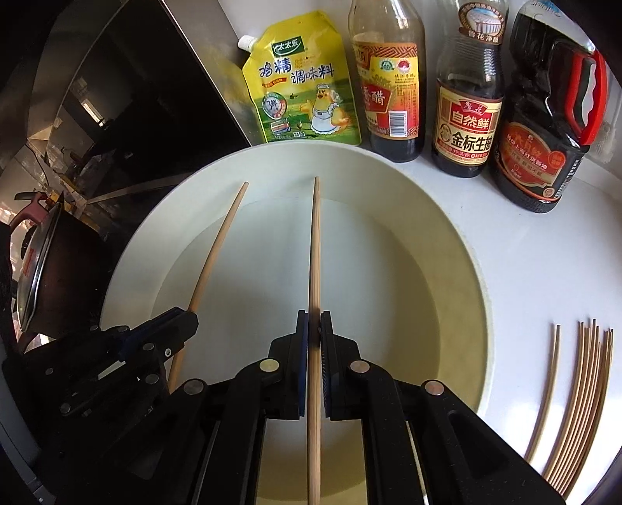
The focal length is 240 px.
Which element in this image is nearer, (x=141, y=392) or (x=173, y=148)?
(x=141, y=392)

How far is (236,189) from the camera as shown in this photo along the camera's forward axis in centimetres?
21.2

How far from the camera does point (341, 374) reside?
0.076 meters

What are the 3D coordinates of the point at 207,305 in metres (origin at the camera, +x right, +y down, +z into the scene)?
(-0.092, 0.035, 0.192)

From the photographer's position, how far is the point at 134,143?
0.908 ft

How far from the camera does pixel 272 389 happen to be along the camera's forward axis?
70 mm

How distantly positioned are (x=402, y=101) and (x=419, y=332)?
0.188m

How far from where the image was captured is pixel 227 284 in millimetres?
197

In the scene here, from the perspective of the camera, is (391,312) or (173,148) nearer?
(391,312)

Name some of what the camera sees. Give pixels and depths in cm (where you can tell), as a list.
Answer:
- yellow seasoning pouch [299,81]: 21.3 cm
- dark pan [70,275]

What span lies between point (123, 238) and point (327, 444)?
0.386m

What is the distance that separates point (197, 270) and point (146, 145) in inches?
10.17

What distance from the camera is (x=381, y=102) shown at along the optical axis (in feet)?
0.564

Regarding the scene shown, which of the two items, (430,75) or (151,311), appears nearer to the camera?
(430,75)

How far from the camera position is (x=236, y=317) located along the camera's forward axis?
0.182m

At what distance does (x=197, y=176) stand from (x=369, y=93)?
175mm

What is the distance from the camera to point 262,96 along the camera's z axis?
236 millimetres

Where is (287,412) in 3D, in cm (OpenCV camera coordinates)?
(-0.8, 4.6, 6.4)
